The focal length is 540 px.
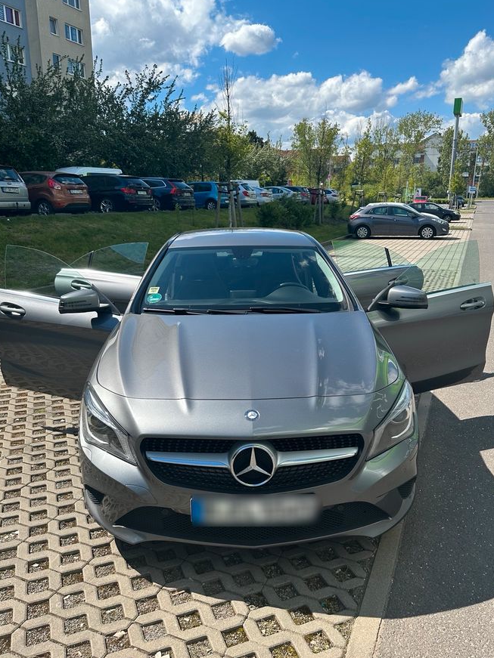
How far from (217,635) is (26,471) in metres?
2.03

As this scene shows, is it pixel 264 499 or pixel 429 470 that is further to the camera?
pixel 429 470

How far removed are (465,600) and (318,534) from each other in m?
0.78

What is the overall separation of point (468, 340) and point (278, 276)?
1476 mm

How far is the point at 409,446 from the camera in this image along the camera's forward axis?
2.71 m

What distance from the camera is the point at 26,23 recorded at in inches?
1580

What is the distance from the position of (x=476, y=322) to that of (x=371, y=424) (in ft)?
6.21

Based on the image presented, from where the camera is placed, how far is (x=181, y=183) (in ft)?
81.1

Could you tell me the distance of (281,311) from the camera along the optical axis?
11.3 feet

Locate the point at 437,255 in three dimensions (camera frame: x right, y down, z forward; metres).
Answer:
(5.99, -2.31, 16.98)

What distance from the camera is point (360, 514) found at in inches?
102

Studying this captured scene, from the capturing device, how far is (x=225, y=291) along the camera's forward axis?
3684 mm

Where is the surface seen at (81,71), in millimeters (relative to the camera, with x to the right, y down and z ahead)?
(-9323, -14516, 30229)

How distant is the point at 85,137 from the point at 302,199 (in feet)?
37.7

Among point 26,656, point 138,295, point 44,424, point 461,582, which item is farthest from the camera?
point 44,424

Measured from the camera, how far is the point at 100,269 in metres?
4.74

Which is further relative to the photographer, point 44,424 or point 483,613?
point 44,424

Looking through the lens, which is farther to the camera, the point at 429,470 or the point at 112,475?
the point at 429,470

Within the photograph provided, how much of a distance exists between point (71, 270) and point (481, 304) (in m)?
3.14

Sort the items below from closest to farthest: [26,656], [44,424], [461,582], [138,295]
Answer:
1. [26,656]
2. [461,582]
3. [138,295]
4. [44,424]

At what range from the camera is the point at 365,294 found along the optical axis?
480 cm

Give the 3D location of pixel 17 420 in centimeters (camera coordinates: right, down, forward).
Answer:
(-200, 80, 468)

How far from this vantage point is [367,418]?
2.52 metres
